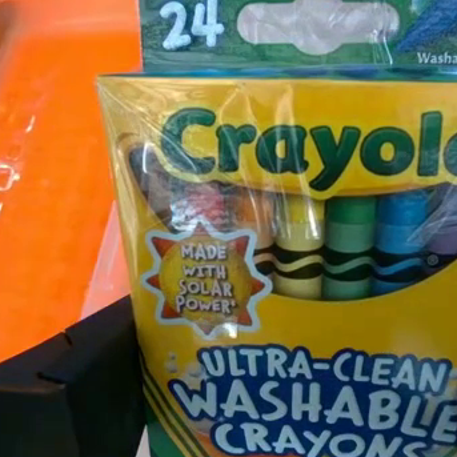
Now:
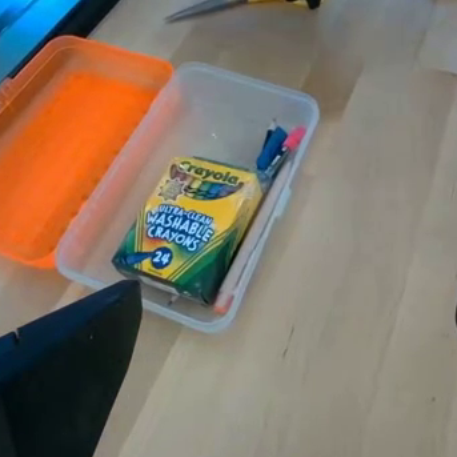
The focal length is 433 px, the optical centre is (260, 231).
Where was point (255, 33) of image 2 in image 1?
out of view
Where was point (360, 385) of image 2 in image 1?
out of view
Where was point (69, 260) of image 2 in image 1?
hidden
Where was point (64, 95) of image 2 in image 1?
[17, 86]
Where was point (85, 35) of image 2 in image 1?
out of view
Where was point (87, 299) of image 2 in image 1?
on the gripper
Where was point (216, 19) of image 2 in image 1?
out of view
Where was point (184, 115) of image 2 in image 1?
hidden
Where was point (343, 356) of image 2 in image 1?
out of view
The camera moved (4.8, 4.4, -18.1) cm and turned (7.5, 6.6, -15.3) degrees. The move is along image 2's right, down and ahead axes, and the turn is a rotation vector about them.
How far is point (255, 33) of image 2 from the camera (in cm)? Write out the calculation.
In image 1: out of view, so can't triangulate
Depth by eye ~ 46.4 cm
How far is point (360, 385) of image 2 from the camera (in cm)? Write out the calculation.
In image 1: out of view, so can't triangulate
Depth by eye ~ 29.0 cm
